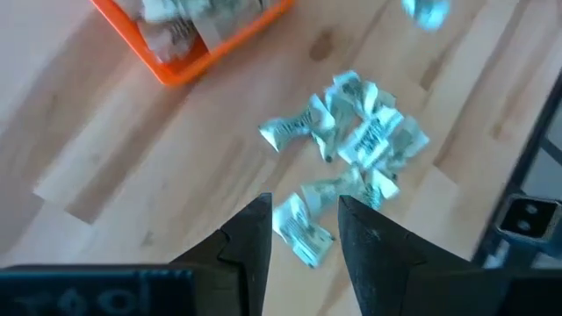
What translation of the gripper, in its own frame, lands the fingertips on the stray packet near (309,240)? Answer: 12 millimetres right / 88 millimetres down / 105 millimetres forward
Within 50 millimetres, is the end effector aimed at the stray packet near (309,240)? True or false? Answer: False
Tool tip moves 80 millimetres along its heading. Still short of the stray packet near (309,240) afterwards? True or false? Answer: True
